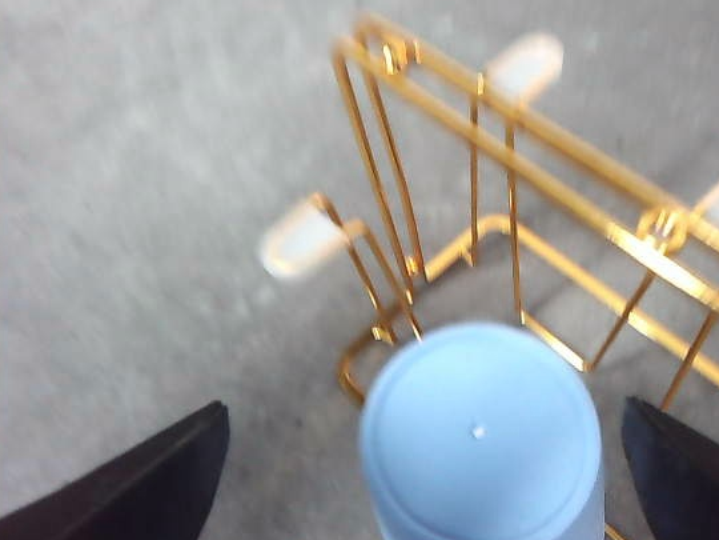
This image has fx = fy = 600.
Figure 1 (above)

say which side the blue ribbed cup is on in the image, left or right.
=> right
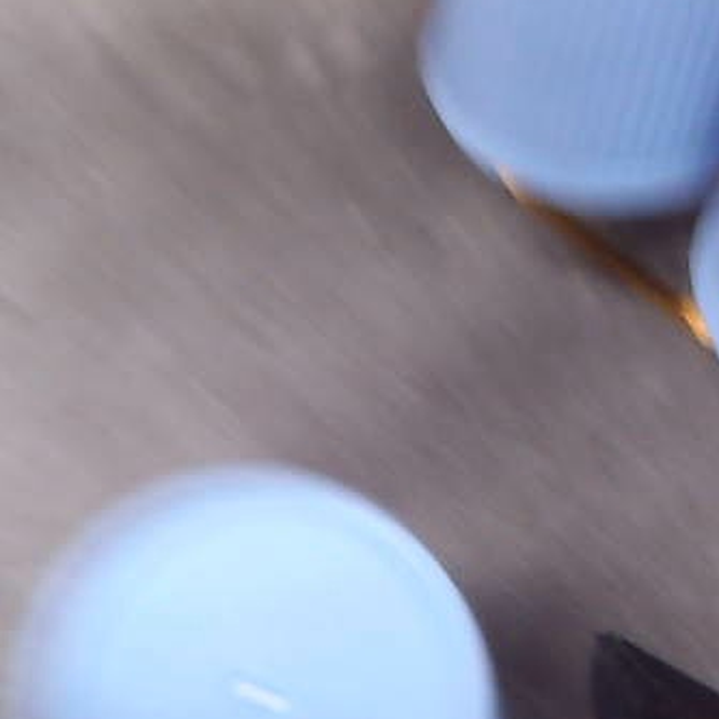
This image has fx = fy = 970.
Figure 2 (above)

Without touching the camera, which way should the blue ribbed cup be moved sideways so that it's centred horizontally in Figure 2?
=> left
